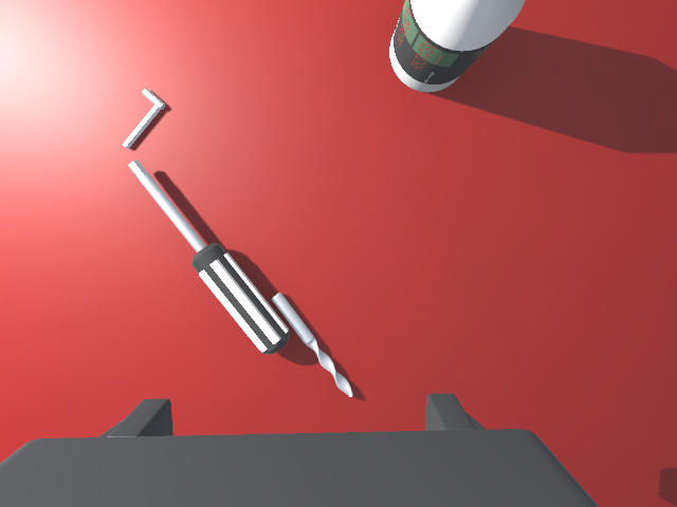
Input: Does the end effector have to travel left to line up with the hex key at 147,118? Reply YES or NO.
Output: YES
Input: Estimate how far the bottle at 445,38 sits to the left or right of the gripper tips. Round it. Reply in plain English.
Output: The left/right displacement of the bottle at 445,38 relative to the tool tip is 6 centimeters right.
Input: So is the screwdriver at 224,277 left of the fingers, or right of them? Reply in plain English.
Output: The screwdriver at 224,277 is positioned to the gripper's left.
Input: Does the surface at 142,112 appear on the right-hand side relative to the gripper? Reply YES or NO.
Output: NO
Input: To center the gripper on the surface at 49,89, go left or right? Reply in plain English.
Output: The surface at 49,89 is positioned to the gripper's left.
